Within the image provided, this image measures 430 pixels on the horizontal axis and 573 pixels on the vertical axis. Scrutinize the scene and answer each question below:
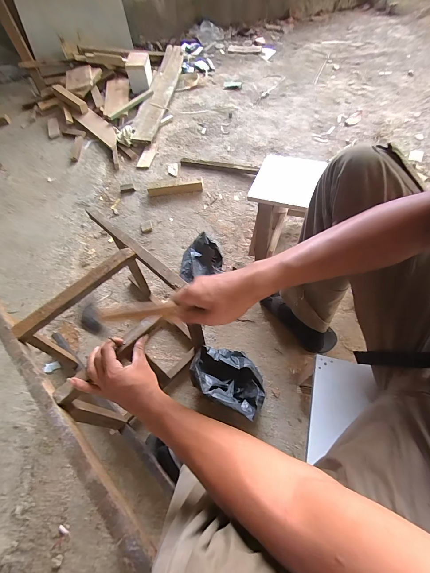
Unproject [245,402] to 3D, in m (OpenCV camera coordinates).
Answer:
(0.079, 0.299, 0.659)

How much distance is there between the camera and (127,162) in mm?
1237

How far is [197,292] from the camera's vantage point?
339 millimetres

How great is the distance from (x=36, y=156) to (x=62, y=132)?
20.5 centimetres

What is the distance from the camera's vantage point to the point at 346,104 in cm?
134.1

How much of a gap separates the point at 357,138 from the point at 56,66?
5.509ft

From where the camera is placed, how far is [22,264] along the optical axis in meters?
0.941

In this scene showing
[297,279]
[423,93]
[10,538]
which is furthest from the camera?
[423,93]

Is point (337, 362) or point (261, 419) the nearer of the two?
point (337, 362)

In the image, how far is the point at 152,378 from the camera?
413 mm

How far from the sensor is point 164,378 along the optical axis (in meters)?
0.680

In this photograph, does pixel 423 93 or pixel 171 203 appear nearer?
pixel 171 203

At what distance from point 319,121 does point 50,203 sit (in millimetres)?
1318

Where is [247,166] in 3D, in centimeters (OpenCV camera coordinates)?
(14.7, -54.9, 116.9)

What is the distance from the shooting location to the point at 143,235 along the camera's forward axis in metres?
1.012

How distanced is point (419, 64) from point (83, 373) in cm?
227.0

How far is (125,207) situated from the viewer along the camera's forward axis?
43.24 inches

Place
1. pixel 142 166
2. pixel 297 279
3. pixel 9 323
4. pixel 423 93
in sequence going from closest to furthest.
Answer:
pixel 297 279
pixel 9 323
pixel 142 166
pixel 423 93

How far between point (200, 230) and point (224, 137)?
0.613m

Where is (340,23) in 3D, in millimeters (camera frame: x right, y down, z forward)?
(862, -1815, 1764)

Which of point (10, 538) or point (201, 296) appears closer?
point (201, 296)

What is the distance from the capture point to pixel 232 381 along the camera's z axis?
2.265 ft

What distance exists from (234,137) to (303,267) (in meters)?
1.213
